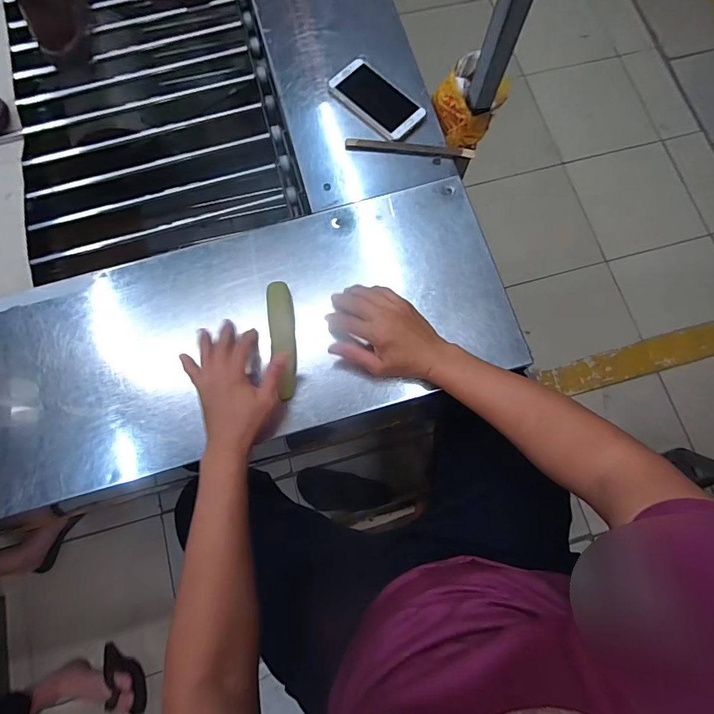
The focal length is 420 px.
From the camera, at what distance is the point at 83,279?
1.985ft

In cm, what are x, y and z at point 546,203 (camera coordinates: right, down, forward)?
(68.8, -55.6, 151.4)

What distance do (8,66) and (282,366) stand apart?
746 millimetres

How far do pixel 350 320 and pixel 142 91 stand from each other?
72.4 centimetres

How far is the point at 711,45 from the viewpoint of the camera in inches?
60.71

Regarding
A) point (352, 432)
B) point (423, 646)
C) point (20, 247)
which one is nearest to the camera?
point (423, 646)

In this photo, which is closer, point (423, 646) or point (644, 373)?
point (423, 646)

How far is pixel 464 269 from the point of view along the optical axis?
1.918 feet

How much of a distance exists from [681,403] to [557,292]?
511 millimetres

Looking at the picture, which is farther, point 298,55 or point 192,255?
point 298,55

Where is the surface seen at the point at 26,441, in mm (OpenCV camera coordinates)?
(-427, 110, 539)

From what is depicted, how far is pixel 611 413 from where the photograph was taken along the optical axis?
1.287 meters

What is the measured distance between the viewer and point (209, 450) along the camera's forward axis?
0.487 m

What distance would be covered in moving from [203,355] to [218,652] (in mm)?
322

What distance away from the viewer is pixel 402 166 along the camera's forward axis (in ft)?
2.064

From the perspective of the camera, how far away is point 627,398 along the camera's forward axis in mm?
1308

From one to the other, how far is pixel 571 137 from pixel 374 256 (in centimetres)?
143.8

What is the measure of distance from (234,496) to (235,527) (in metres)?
0.033

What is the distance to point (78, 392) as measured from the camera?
0.557m

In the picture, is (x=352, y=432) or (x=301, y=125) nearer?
(x=301, y=125)

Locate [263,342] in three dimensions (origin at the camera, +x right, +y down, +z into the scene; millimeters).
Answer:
(-129, -21, 578)

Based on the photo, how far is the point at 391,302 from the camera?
1.723ft

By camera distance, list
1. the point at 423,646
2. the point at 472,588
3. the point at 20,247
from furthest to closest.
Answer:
1. the point at 20,247
2. the point at 472,588
3. the point at 423,646
